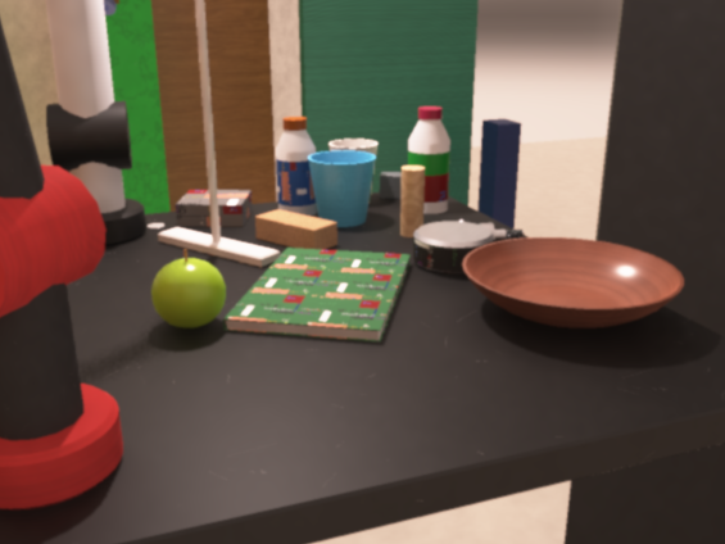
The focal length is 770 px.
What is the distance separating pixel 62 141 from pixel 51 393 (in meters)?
0.484

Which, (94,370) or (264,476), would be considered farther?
(94,370)

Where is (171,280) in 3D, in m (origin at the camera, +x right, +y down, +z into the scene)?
(-0.158, 0.007, 0.631)

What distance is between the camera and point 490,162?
9.059 feet

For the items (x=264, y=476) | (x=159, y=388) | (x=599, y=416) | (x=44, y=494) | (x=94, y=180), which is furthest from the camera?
(x=94, y=180)

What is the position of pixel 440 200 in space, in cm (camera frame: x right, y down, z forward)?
(10.2, -9.3, 100.2)

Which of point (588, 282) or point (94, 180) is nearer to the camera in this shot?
point (588, 282)

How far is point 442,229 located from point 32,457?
50.3 cm

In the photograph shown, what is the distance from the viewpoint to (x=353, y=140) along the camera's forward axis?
3.492 feet

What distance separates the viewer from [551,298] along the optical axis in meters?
0.712

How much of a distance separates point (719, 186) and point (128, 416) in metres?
0.850

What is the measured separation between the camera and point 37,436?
43.0cm

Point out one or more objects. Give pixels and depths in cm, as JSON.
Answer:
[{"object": "book", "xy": [322, 295], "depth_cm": 70.1}, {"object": "cup", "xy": [341, 185], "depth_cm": 92.1}, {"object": "can", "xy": [448, 245], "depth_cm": 77.1}, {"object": "bottle", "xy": [295, 168], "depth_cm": 96.6}]

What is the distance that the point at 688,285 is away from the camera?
1.113m

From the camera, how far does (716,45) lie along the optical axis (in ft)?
3.326

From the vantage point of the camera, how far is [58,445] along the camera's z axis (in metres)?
0.423

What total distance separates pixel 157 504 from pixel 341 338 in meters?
0.242

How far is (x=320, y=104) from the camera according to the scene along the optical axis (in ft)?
8.775
